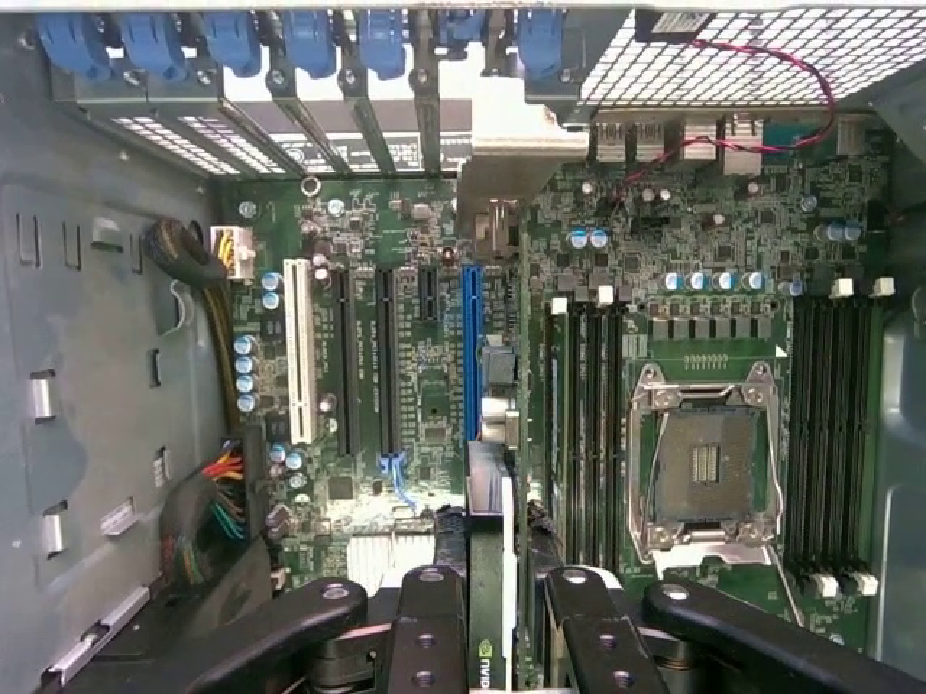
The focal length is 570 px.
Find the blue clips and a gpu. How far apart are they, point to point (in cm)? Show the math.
Blue clips: at (308, 41), depth ≈ 14.6 cm
Gpu: at (504, 500), depth ≈ 13.6 cm
Gap across the image ≈ 12.6 cm
Depth gap = 14.6 − 13.6 = 1.0 cm
Total distance = √(gap across the image² + depth gap²) = √(12.6² + 1.0²) = 12.6 cm
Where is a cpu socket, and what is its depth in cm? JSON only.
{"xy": [705, 464], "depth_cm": 28.5}
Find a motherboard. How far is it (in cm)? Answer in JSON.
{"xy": [418, 407], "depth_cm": 27.8}
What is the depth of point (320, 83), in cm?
16.1
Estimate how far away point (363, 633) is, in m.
0.093
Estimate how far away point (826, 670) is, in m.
0.077
